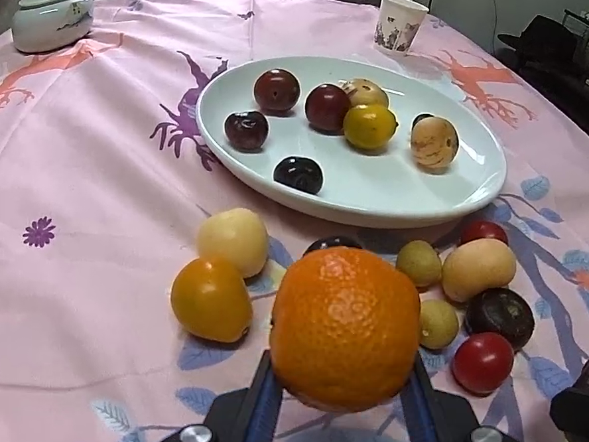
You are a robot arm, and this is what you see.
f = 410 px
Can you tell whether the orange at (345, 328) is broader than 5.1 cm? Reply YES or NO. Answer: NO
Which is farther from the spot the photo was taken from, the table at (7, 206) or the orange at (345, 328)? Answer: I'd go with the table.
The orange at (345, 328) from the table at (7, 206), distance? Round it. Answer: It's about 27 cm.
